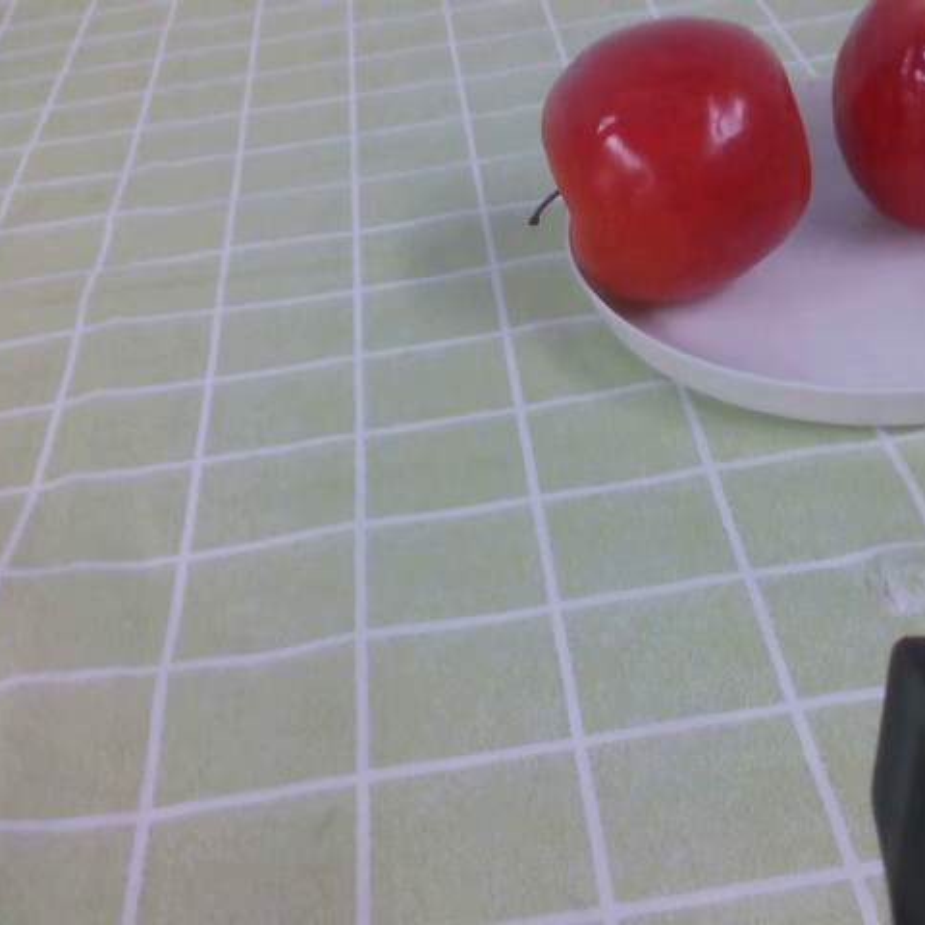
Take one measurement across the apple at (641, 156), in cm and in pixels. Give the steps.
Physical size: about 7.7 cm
Endpoints: (544, 146), (811, 174)
Size in pixels = sqrt((811 - 544)^2 + (174 - 146)^2) = 268 px
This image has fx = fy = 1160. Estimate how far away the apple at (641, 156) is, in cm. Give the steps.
Depth = focal length * physical size / size in pixels = 1160 * 7.7 / 268 = 33.3 cm
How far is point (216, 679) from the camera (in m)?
0.283
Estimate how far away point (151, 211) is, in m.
0.460
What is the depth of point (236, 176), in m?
0.473
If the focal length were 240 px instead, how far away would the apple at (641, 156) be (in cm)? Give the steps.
Depth = focal length * physical size / size in pixels = 240 * 7.7 / 268 = 6.9 cm
